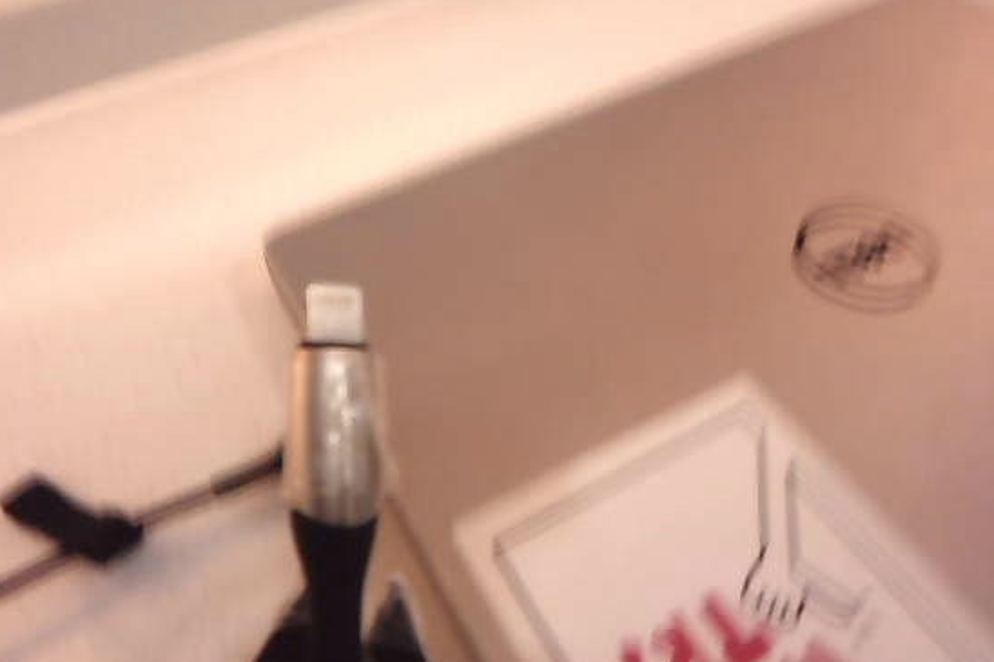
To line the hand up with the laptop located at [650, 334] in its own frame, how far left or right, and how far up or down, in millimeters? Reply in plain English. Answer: In the gripper's frame, pointing the fingers straight at the laptop located at [650, 334] calls for a shift of 73 millimeters right and 51 millimeters down.
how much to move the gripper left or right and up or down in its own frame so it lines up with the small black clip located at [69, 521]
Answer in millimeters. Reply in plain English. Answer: In the tool frame, pointing the fingers straight at the small black clip located at [69, 521] calls for a shift of 92 millimeters left and 91 millimeters down.
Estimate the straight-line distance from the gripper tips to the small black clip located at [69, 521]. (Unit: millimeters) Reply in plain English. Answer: The distance from the fingertips to the small black clip located at [69, 521] is 167 millimeters.
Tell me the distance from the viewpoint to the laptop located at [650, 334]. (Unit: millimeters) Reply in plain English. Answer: As far as I can tell, the laptop located at [650, 334] is 241 millimeters from the camera.
